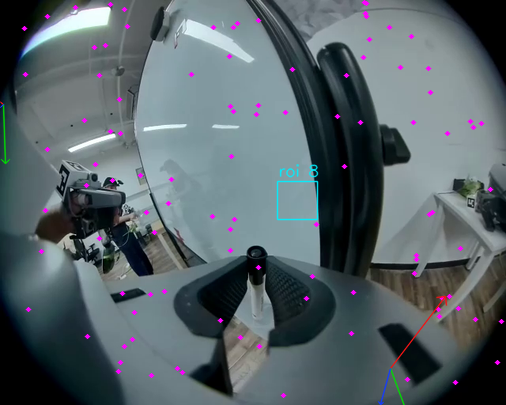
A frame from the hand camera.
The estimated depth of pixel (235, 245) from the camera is 0.184 m.
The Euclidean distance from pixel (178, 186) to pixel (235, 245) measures 0.202 m.
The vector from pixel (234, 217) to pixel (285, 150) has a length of 0.107 m.
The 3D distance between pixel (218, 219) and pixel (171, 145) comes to 0.186 m.
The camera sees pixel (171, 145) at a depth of 0.206 m.
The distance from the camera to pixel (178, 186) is 0.259 m.
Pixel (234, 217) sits 0.156 m from the camera.
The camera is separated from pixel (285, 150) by 0.082 m.
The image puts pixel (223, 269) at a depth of 0.079 m.
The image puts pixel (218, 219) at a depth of 0.185 m.
